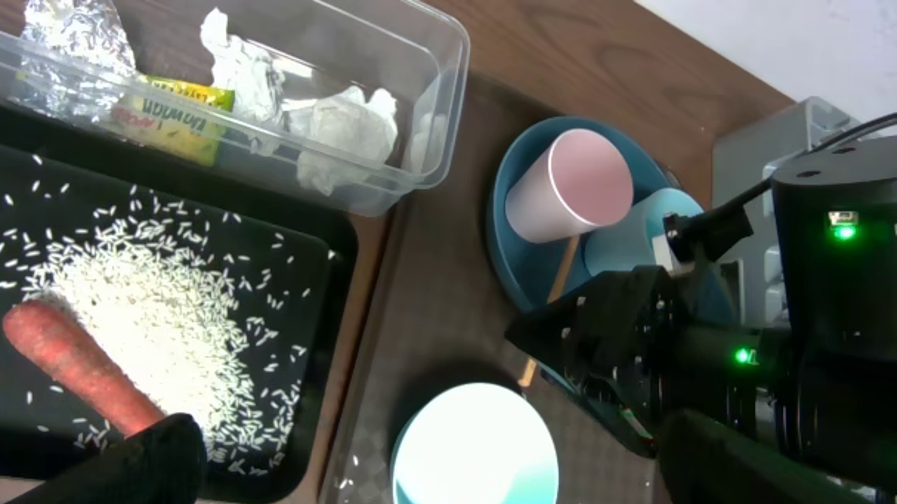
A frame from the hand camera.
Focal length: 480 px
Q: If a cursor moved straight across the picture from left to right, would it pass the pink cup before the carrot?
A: no
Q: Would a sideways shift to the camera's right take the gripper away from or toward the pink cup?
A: toward
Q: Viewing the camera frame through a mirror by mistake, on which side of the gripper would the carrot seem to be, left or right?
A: right
